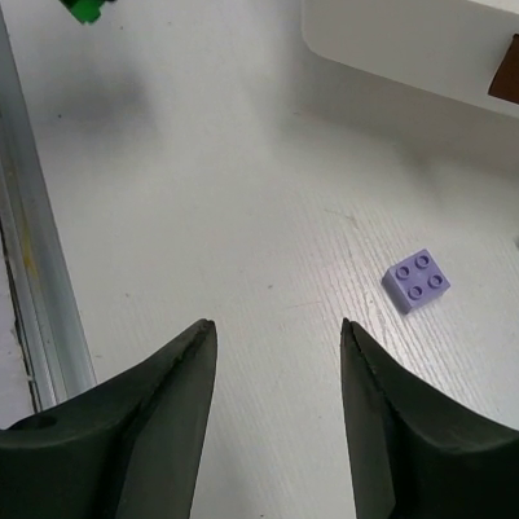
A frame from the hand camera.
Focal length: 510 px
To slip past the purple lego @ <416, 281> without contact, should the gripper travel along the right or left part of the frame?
left
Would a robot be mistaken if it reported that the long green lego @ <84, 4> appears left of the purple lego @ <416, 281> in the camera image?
no
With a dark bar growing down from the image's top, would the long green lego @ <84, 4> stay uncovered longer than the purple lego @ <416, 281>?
no
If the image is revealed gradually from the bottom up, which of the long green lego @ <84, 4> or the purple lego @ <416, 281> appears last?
the long green lego
